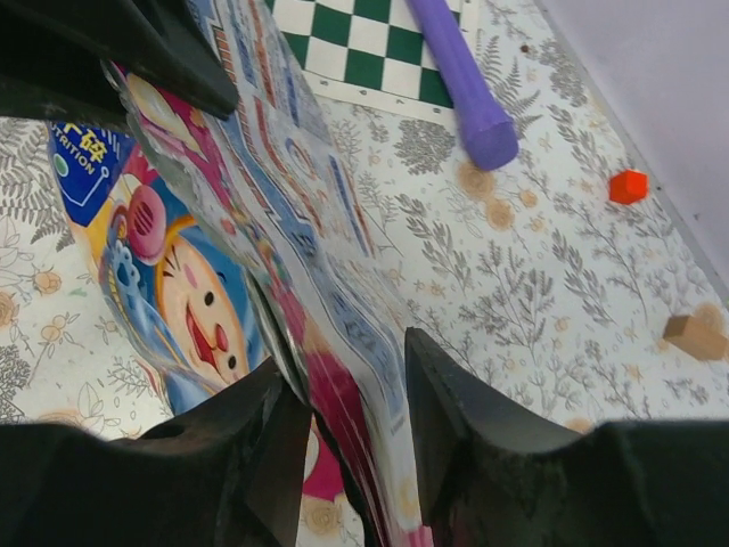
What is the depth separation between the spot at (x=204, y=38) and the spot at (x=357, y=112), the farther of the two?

~31.6 centimeters

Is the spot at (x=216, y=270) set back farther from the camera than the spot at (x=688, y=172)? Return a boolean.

False

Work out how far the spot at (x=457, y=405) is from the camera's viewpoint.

~8.8 centimeters

